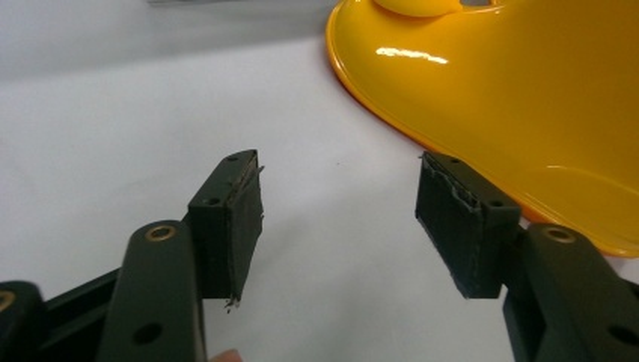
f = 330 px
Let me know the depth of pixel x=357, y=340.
About 0.124 m
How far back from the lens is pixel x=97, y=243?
About 0.117 m
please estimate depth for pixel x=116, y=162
About 0.133 m
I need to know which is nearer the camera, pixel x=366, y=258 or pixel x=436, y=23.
Pixel x=366, y=258
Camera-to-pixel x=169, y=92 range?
About 0.156 m
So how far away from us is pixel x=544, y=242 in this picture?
About 0.067 m
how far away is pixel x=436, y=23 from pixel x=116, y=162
About 0.191 m
